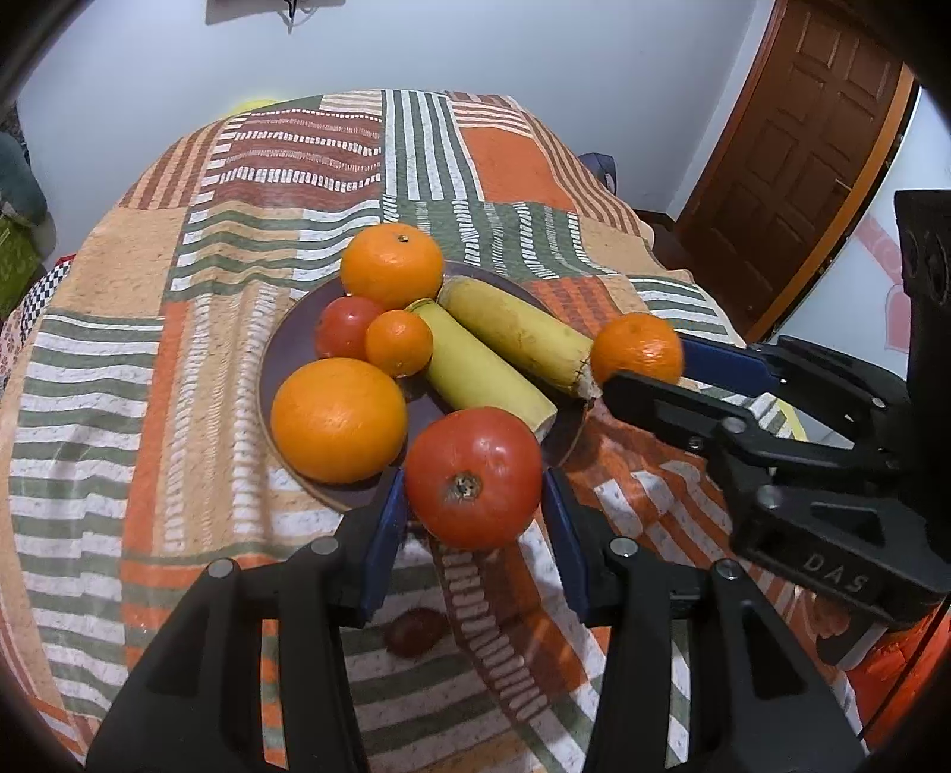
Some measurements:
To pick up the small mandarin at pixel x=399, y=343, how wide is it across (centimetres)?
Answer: It's about 3.4 centimetres across.
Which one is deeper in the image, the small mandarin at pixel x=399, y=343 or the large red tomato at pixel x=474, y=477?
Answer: The small mandarin lies farther out.
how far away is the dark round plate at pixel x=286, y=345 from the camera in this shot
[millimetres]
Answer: Looks like 196 millimetres.
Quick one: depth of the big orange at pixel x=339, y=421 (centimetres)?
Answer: The big orange at pixel x=339, y=421 sits about 14.0 centimetres away.
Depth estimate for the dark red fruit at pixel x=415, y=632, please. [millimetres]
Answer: I'd estimate 127 millimetres.
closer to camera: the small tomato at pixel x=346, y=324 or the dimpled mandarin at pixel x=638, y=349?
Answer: The dimpled mandarin sits closer.
